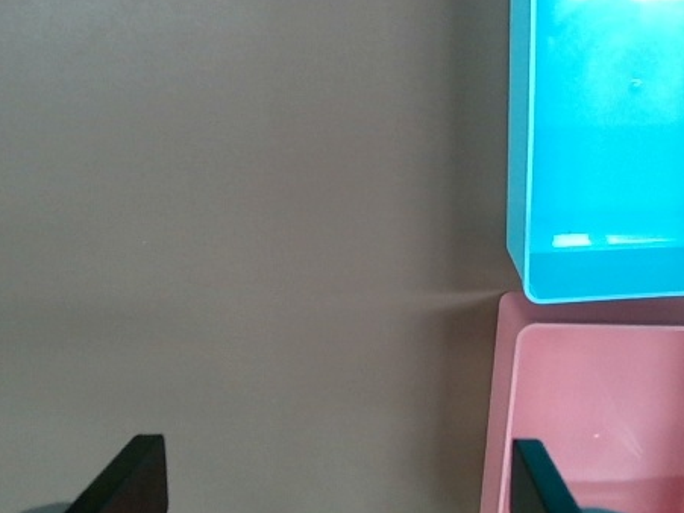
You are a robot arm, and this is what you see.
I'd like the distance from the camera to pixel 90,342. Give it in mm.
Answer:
It's roughly 569 mm from the lens.
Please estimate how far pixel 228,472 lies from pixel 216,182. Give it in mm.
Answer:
298 mm or so.
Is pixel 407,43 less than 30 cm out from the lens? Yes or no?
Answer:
No
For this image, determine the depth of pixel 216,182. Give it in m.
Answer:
Looks like 0.518 m.
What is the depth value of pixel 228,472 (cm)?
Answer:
Estimated at 61.0 cm.
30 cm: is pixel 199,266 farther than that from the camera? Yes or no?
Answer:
Yes
